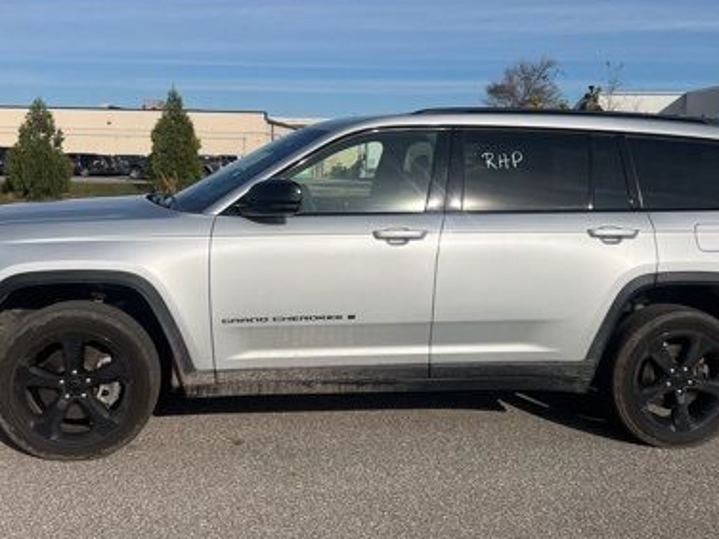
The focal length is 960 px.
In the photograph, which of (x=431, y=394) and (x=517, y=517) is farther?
(x=431, y=394)

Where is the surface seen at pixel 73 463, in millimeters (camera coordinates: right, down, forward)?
(-1462, 991, 4919)

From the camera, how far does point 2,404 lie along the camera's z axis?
4.85 metres

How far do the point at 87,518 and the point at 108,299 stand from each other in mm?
1262

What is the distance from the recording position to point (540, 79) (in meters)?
36.7

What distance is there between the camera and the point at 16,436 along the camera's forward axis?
4882mm

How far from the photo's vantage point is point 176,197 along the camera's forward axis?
5.51 meters

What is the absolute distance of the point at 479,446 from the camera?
5.34 m

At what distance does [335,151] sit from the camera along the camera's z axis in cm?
518

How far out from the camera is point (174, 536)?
4097 mm

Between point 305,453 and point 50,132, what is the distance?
21403 mm

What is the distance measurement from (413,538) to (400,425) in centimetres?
159

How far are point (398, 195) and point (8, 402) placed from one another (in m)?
2.26

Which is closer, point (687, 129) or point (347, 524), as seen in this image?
point (347, 524)

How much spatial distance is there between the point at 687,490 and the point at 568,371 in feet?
2.86

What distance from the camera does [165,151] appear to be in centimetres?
2797

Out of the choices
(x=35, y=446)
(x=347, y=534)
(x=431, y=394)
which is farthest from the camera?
(x=431, y=394)

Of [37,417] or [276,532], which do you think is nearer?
[276,532]

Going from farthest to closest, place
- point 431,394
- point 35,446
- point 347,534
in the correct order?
point 431,394 > point 35,446 > point 347,534

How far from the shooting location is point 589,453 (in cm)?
526

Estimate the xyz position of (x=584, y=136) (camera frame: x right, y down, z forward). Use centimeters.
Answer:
(127, -75, 536)

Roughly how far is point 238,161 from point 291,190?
1.05 metres

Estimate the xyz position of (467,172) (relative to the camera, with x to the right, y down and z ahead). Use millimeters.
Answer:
(588, -526, 5185)
